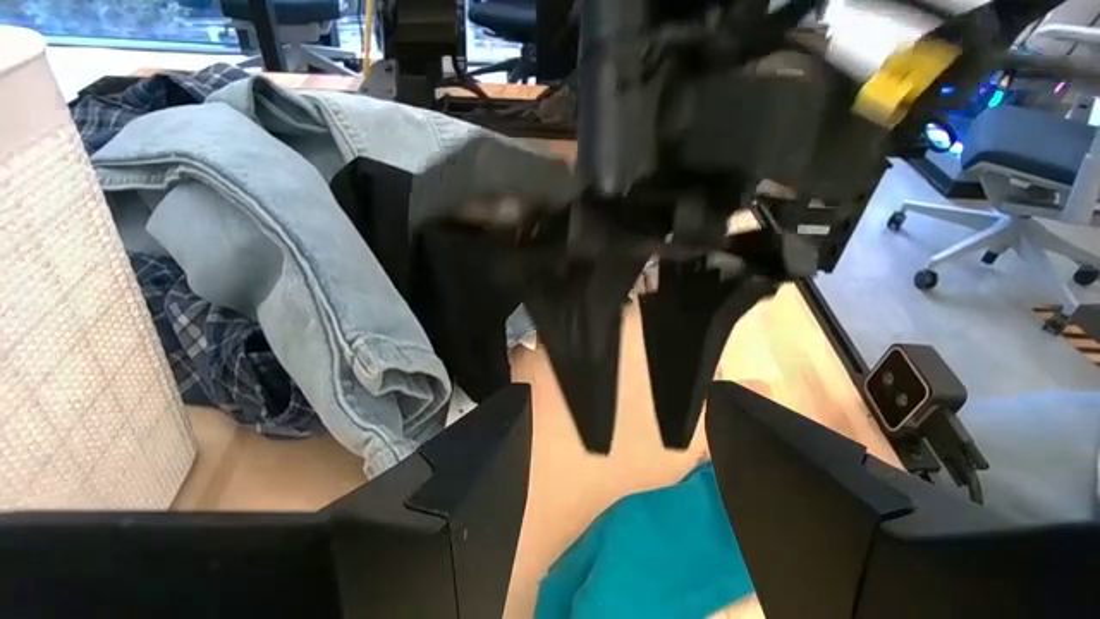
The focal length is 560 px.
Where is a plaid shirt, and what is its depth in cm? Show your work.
Location: (231, 375)
Opposite edges: (151, 255), (267, 434)
Apparent size = sqrt((267 - 151)^2 + (434 - 255)^2) = 213 px
True size: about 12.6 cm
Depth = focal length * true size / apparent size = 560 * 12.6 / 213 = 33.1 cm
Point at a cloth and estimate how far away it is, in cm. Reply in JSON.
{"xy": [655, 564], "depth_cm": 29.0}
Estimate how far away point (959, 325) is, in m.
1.792
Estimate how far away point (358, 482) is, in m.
0.322
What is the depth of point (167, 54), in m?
3.190
